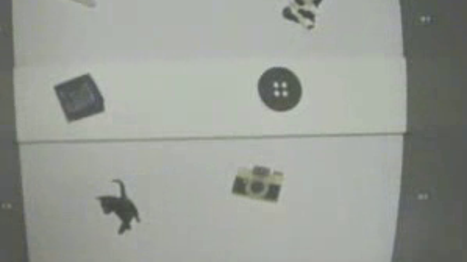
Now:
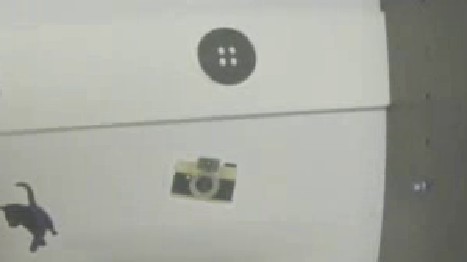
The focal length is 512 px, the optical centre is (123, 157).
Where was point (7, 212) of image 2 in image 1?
[102, 202]
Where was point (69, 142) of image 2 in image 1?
[156, 150]
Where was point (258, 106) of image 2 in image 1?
[302, 129]
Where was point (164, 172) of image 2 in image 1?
[227, 176]
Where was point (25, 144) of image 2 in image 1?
[122, 149]
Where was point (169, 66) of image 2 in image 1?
[235, 95]
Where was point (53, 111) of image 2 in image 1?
[144, 125]
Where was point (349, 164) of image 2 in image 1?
[371, 177]
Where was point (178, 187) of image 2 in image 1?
[237, 189]
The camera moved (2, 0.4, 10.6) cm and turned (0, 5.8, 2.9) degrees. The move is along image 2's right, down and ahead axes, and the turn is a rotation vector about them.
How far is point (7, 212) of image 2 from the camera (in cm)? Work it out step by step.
In image 1: (102, 202)
Lens distortion: too large to triangulate
Depth: about 35.2 cm
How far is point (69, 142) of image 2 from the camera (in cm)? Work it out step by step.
In image 1: (156, 150)
Lens distortion: small
With the camera's turn undone = (156, 150) rotated by (0, -5.8, -2.9) degrees = (104, 150)
Shift in x = 104 - 69 = 35 px
Pixels from centre = 104 - 123 = -19 px
Depth = (focal length * move right - pixels from centre * move ahead) / shift = (512 * 2 - (-19) * 10.6) / 35 = (1024 - (-201.4)) / 35 = 1225.4 / 35 = 35.0 cm
